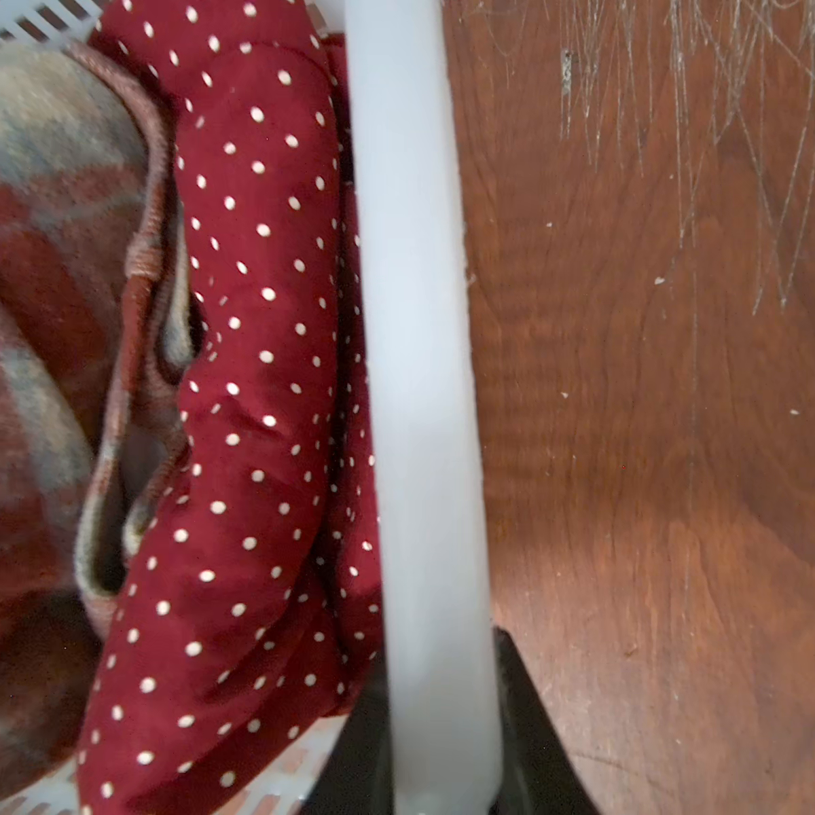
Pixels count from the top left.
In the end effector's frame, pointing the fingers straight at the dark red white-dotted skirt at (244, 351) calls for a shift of 7 cm to the left and 4 cm up.
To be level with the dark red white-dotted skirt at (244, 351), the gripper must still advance 7 cm.
